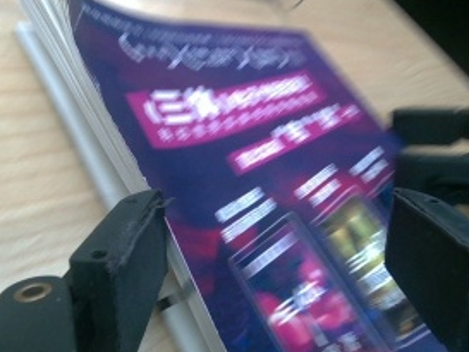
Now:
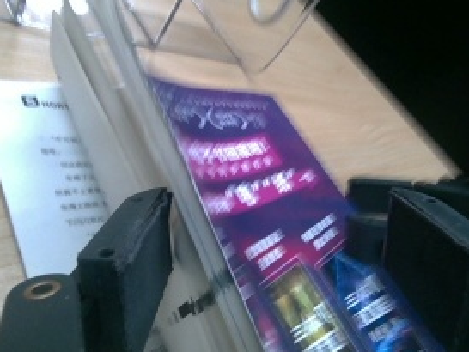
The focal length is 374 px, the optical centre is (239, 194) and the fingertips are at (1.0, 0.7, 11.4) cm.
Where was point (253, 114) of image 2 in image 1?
[291, 51]
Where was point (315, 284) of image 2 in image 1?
[371, 213]
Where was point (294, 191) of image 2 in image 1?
[340, 126]
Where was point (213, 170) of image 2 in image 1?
[257, 112]
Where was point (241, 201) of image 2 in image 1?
[289, 140]
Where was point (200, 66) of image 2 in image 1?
[234, 5]
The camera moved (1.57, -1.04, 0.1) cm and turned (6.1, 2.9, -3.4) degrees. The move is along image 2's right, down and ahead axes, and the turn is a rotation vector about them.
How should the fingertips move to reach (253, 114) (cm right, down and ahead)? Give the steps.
Match in image 1: (291, 51)
Lens distortion: small
Corrected for the turn = (291, 51) rotated by (-6.1, -2.9, 3.4) degrees = (277, 98)
Shift in x = 277 - 253 = 24 px
Pixels from centre = 277 - 239 = 38 px
Depth = (focal length · move right - pixels from centre · move ahead) / shift = (374 · 1.57 - 38 · 0.1) / 24 = (587.18 - 3.8) / 24 = 583.38 / 24 = 24.3 cm
Right of the camera = (x - centre x) · depth / focal length = (253 - 239) · 24.3 / 374 = 0.9 cm
Down from the camera = (y - centre y) · depth / focal length = (114 - 194) · 24.3 / 374 = -5.2 cm
From the fingertips = (right, down, depth) - fingertips = (0.9, -5.2, 24.3) - (1.0, 0.7, 11.4) = (-0.1, -5.9, 12.9) cm
Would closing now pinch that exact spot? no
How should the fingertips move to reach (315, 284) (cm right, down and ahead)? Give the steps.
Match in image 1: (371, 213)
Lens distortion: small
Corrected for the turn = (371, 213) rotated by (-6.1, -2.9, 3.4) degrees = (349, 260)
Shift in x = 349 - 315 = 34 px
Pixels from centre = 349 - 239 = 110 px
Depth = (focal length · move right - pixels from centre · move ahead) / shift = (374 · 1.57 - 110 · 0.1) / 34 = (587.18 - 11) / 34 = 576.18 / 34 = 16.9 cm
Right of the camera = (x - centre x) · depth / focal length = (315 - 239) · 16.9 / 374 = 3.4 cm
Down from the camera = (y - centre y) · depth / focal length = (284 - 194) · 16.9 / 374 = 4.1 cm
From the fingertips = (right, down, depth) - fingertips = (3.4, 4.1, 16.9) - (1.0, 0.7, 11.4) = (2.4, 3.4, 5.5) cm
Would closing now pinch that exact spot? no
